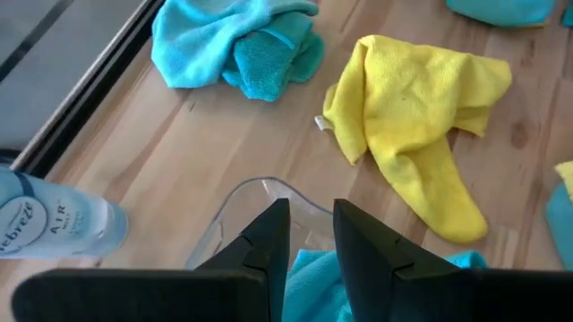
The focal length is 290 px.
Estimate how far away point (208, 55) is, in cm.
32.5
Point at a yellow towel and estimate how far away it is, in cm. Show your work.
Position in the image: (413, 90)
Edges: (400, 194), (430, 46)
Span in the image = sqrt((430 - 400)**2 + (194 - 46)**2) = 151 px
Actual span ~ 16.3 cm
Distance = focal length * actual span / span in the image = 290 * 16.3 / 151 = 31.3 cm
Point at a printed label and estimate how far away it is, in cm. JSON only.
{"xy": [22, 211], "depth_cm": 18.5}
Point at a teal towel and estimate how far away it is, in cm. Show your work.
Position in the image: (277, 55)
Edges: (256, 30), (288, 82)
Span in the image = sqrt((288 - 256)**2 + (82 - 30)**2) = 61 px
Actual span ~ 6.5 cm
Distance = focal length * actual span / span in the image = 290 * 6.5 / 61 = 30.9 cm
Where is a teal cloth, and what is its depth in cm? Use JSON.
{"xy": [317, 303], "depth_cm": 24.5}
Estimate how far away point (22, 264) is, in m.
0.300
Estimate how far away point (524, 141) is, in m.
0.331
